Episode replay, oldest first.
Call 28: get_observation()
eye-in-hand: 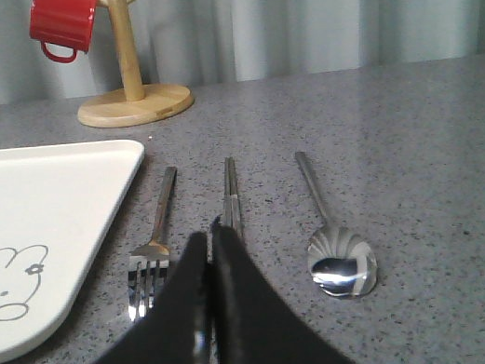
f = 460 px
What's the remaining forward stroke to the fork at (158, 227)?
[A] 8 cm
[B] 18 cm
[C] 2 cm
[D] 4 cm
[B]
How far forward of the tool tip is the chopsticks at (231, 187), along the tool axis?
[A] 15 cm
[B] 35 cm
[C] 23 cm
[C]
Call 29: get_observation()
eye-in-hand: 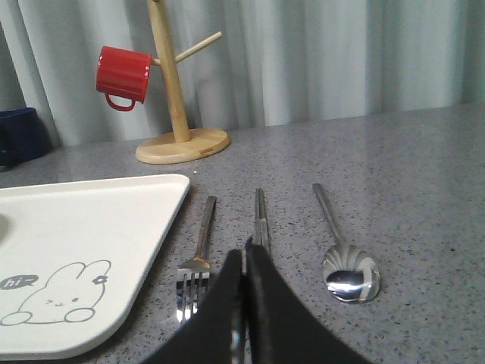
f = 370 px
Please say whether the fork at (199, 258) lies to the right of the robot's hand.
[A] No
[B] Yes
[A]
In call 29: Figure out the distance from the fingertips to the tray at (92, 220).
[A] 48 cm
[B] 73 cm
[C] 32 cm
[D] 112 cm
[C]
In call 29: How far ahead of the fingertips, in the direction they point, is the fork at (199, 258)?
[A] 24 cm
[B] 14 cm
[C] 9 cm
[B]
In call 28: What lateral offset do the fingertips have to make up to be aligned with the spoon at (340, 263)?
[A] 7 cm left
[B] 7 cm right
[B]
